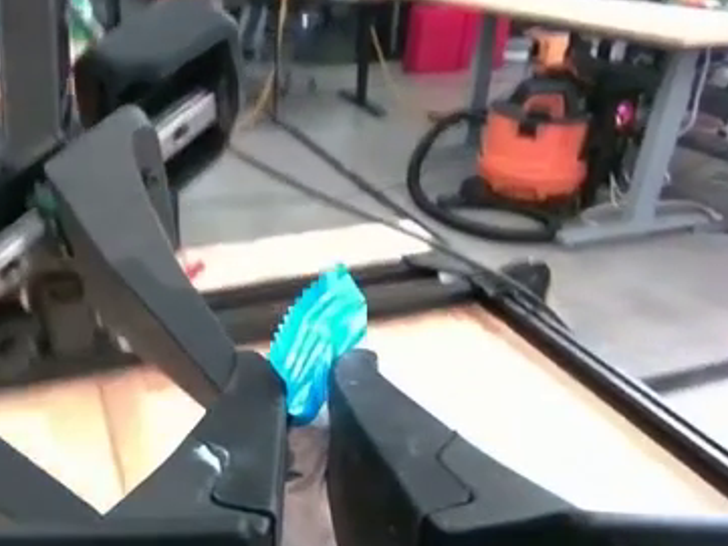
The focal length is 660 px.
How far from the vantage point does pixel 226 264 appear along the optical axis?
63.3 cm

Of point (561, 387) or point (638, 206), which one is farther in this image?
point (638, 206)

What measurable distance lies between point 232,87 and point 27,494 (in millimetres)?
119

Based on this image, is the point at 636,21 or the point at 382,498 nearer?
the point at 382,498

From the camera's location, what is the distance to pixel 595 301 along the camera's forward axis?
7.956 feet

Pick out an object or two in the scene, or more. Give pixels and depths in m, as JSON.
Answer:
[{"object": "crinkly blue wrapper", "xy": [317, 343], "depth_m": 0.099}]

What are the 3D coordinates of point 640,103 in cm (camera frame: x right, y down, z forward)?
(114.0, -71.2, 298.4)

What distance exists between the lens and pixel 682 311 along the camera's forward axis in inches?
94.66

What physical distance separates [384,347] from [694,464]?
223 millimetres

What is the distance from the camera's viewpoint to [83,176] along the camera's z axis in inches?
5.21

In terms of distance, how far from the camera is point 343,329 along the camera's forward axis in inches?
4.06

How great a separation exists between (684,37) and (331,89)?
8.958 ft

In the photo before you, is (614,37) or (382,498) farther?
(614,37)

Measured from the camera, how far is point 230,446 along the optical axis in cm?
7.0

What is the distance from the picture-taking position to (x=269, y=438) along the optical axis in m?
0.073

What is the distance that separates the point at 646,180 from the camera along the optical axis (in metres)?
2.830

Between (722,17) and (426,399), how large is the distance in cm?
281.7

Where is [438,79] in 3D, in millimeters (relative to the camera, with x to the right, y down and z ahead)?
(515, -1396, 4893)
